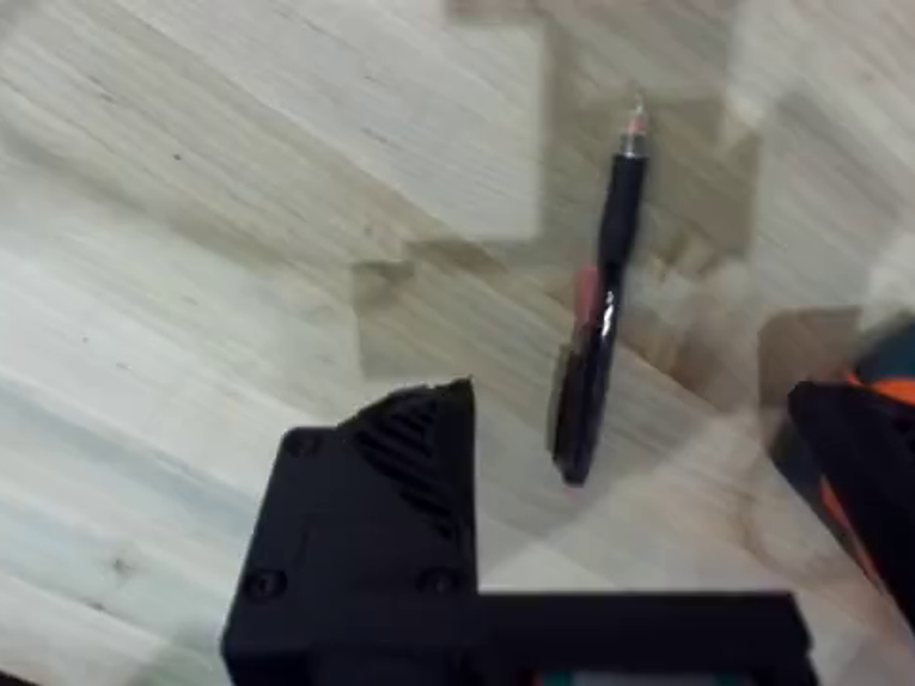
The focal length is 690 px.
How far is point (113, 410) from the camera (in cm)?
26.1
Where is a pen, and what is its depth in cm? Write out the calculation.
Position in the image: (599, 286)
Opposite edges: (565, 481), (635, 105)
Apparent span = sqrt((635 - 565)^2 + (481 - 105)^2) = 382 px
True span: about 14.0 cm
Distance from the camera = focal length * true span / apparent span = 690 * 14.0 / 382 = 25.3 cm
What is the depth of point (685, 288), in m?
0.249
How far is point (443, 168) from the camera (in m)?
0.228
